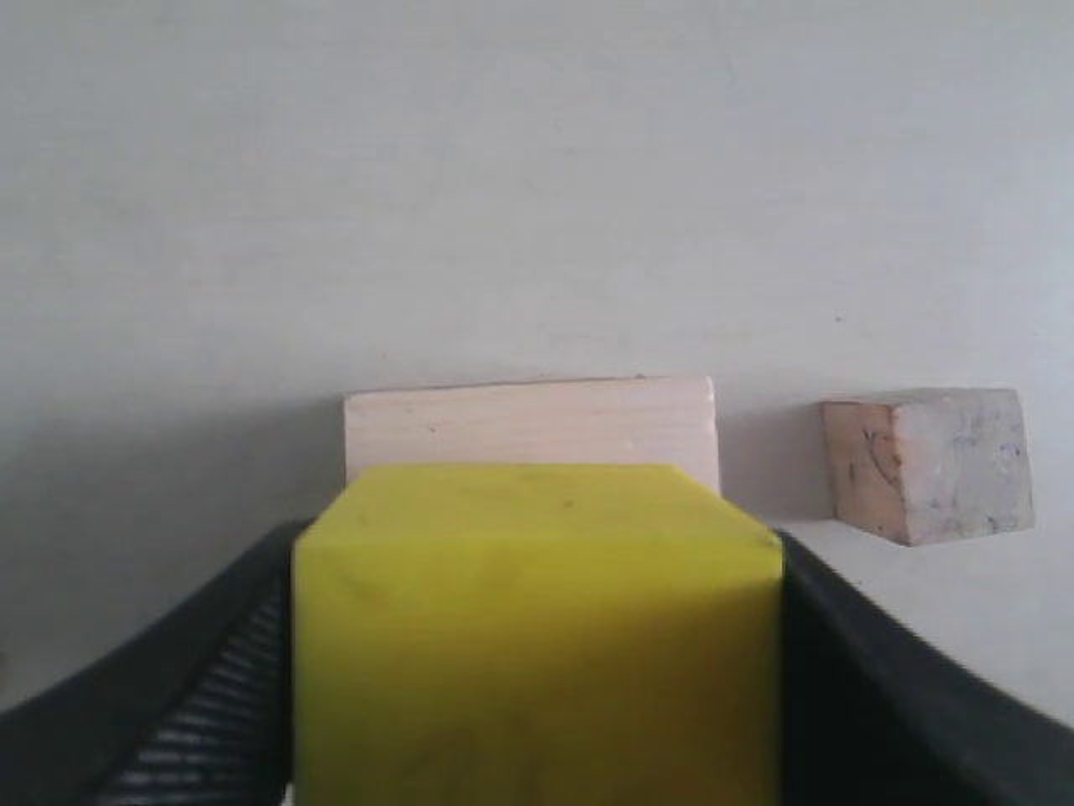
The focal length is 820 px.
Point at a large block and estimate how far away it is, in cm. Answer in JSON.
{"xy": [524, 633], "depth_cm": 10.0}
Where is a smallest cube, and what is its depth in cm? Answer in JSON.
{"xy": [927, 462], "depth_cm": 22.7}
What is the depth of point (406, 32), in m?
0.250
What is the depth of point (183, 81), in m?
0.241
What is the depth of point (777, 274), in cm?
26.5
